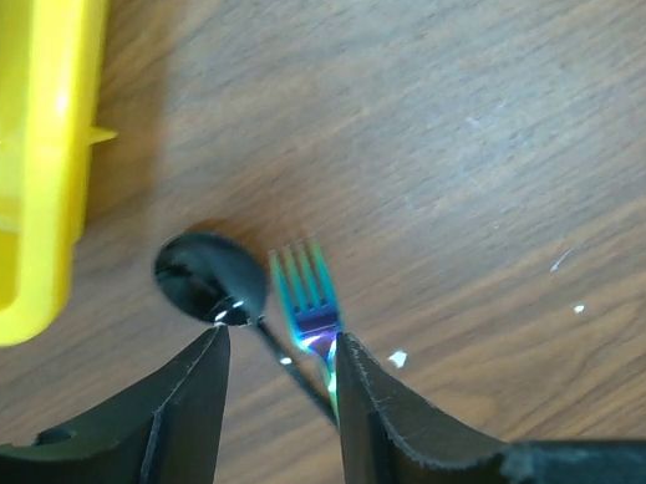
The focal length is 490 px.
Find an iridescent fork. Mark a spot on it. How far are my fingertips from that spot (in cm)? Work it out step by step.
Where the fingertips would meet: pixel (281, 340), depth ~ 14.8 cm
Iridescent fork: pixel (301, 275), depth ~ 20.9 cm
Ahead = object depth - fingertip depth = 20.9 - 14.8 = 6.1 cm
Right of the fingertips ~ 0.5 cm
Down from the fingertips ~ -1.8 cm
Straight-line distance = sqrt(ahead**2 + right**2 + down**2) = sqrt(6.1**2 + 0.5**2 + (-1.8)**2) = 6.4 cm
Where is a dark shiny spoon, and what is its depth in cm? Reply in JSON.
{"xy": [213, 280], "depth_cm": 18.9}
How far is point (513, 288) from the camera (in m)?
0.220
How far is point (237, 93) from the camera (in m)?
0.185
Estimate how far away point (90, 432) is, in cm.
7.1
